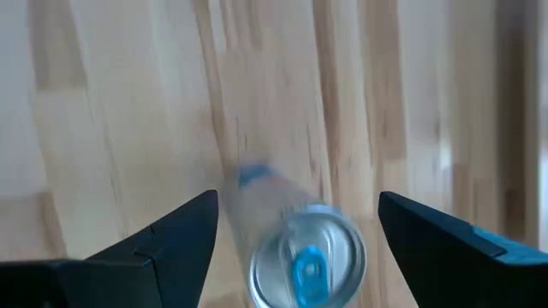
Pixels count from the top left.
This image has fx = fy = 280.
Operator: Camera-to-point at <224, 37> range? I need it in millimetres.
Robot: ~224 mm
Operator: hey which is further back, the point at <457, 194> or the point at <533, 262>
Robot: the point at <457, 194>
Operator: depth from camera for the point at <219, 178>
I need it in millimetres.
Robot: ~235 mm
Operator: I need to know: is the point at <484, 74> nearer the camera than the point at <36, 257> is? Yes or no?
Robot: no
